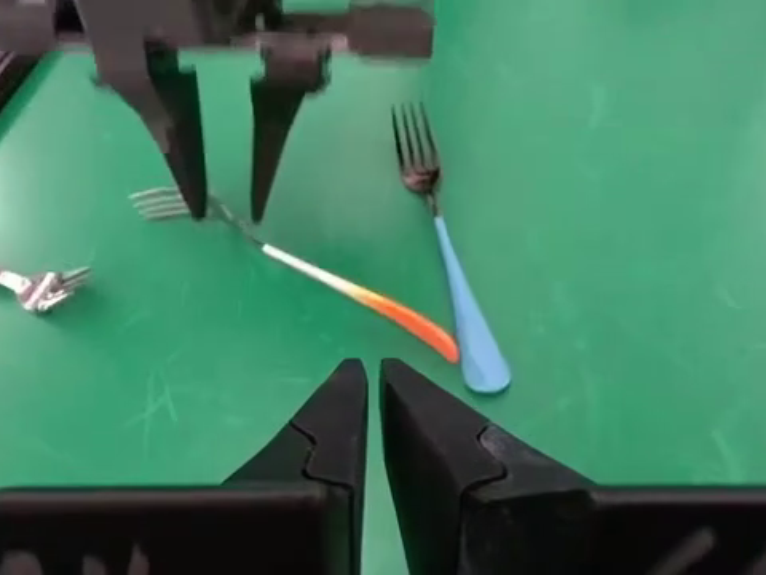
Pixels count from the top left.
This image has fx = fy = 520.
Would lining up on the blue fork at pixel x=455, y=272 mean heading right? yes
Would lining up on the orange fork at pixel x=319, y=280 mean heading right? no
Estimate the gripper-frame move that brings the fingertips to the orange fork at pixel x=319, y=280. left 13 mm, down 26 mm, forward 146 mm
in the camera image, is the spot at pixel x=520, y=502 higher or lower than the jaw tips lower
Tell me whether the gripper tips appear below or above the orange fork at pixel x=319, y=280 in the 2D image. below
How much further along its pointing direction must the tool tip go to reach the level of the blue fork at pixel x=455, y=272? 133 mm
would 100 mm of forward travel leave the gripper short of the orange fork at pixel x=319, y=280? yes
